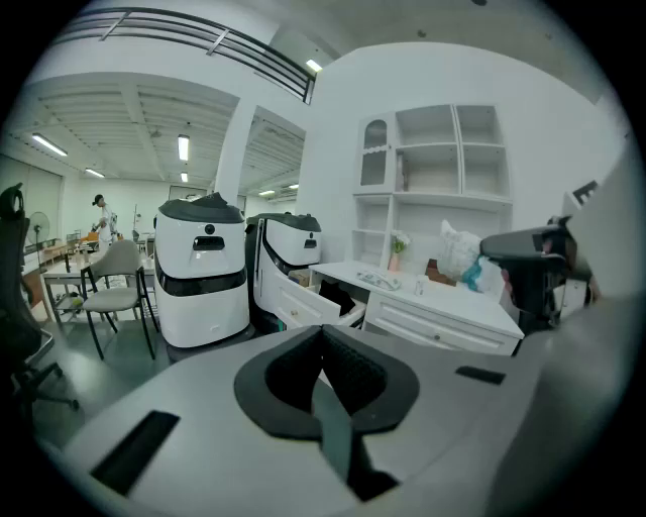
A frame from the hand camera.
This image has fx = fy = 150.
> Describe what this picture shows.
A wide, round-edged view of a bright white room with a gripper in front, large white and black machines, a white cabinet with shelves and drawers, some chairs, and a person in the background.
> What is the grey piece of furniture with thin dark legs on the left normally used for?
Sitting on.
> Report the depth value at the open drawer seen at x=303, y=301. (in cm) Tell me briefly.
57.1cm or so.
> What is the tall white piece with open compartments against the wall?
It is a shelving unit.
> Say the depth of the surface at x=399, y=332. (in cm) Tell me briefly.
Maybe 52.4cm.
